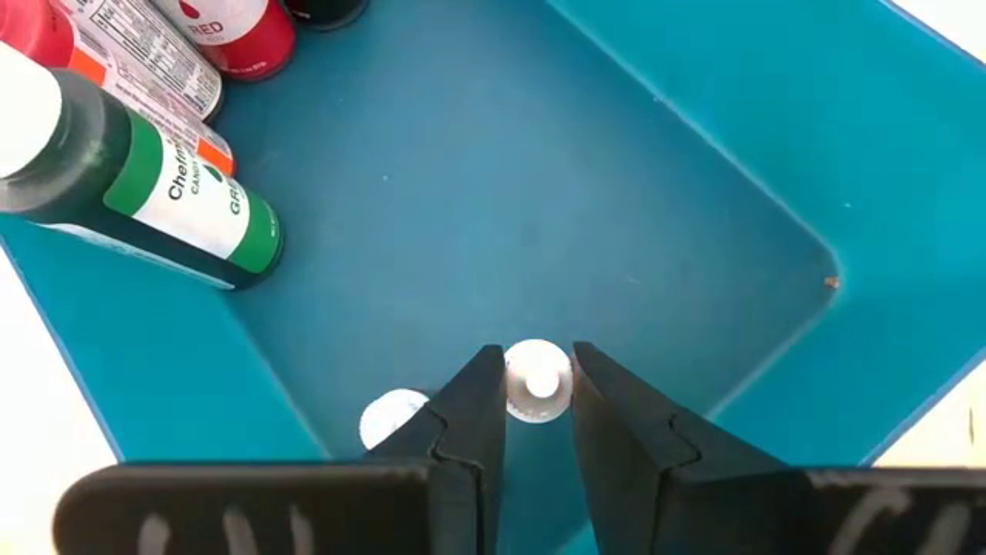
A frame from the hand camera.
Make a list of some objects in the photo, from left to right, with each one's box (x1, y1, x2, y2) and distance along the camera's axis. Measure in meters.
blue plastic bin: [0, 0, 986, 553]; 0.163 m
red food coloring bottle: [154, 0, 296, 80]; 0.177 m

